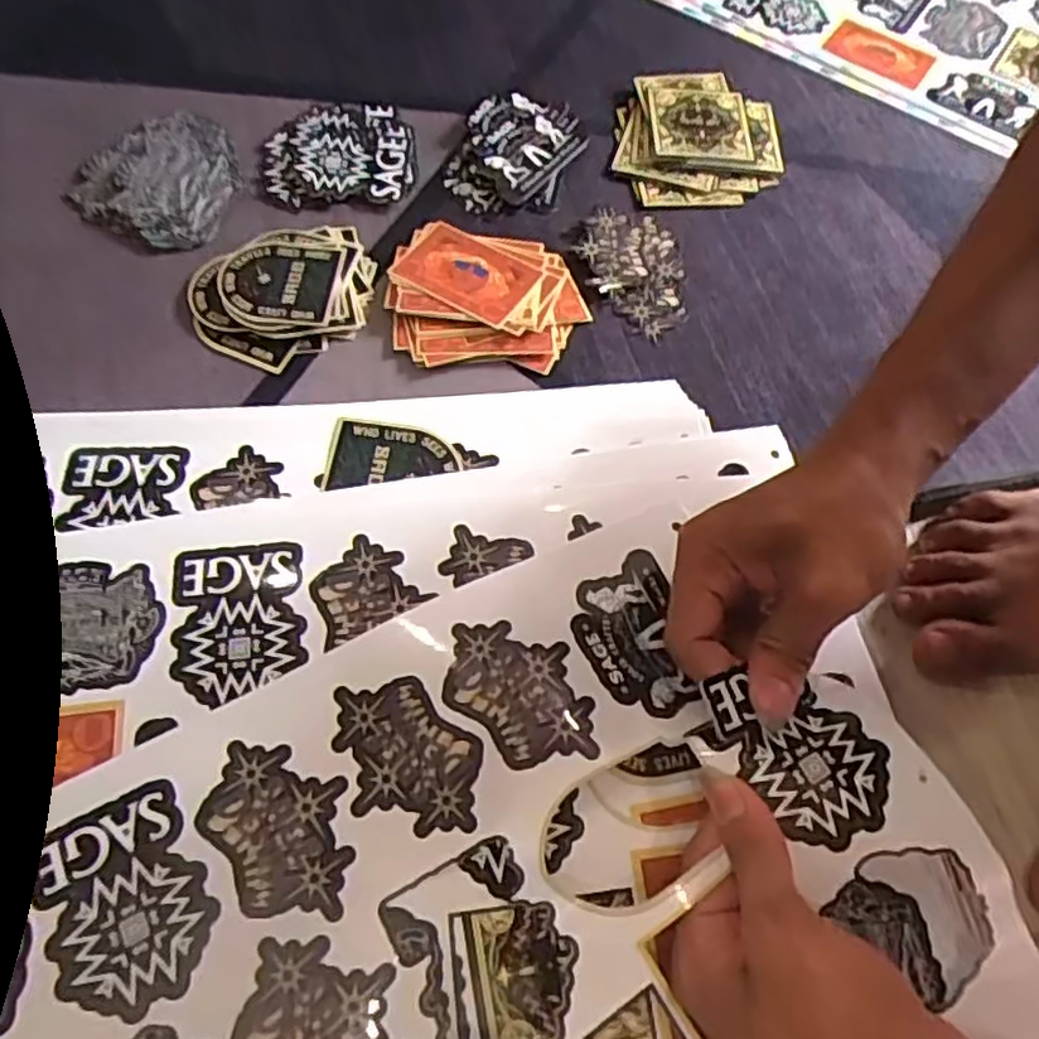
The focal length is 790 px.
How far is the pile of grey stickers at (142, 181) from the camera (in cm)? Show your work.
Edges: (83, 161), (218, 228)
Actual span ≈ 9.4 cm
Span in the image = sqrt((218 - 83)^2 + (228 - 161)^2) = 151 px
Distance from the camera = focal length * actual span / span in the image = 790 * 9.4 / 151 = 49.2 cm
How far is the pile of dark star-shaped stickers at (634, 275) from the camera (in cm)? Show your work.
Edges: (581, 221), (684, 318)
Actual span ≈ 8.8 cm
Span in the image = sqrt((684 - 581)^2 + (318 - 221)^2) = 141 px
Distance from the camera = focal length * actual span / span in the image = 790 * 8.8 / 141 = 49.3 cm
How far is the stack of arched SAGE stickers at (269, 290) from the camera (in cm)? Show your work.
Edges: (200, 341), (366, 252)
Actual span ≈ 11.1 cm
Span in the image = sqrt((366 - 200)^2 + (341 - 252)^2) = 188 px
Distance from the camera = focal length * actual span / span in the image = 790 * 11.1 / 188 = 46.6 cm
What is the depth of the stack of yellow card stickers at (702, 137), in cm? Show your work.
Edges: (609, 166), (785, 166)
Actual span ≈ 12.0 cm
Span in the image = 785 - 609 = 176 px
Distance from the camera = focal length * actual span / span in the image = 790 * 12.0 / 176 = 53.9 cm
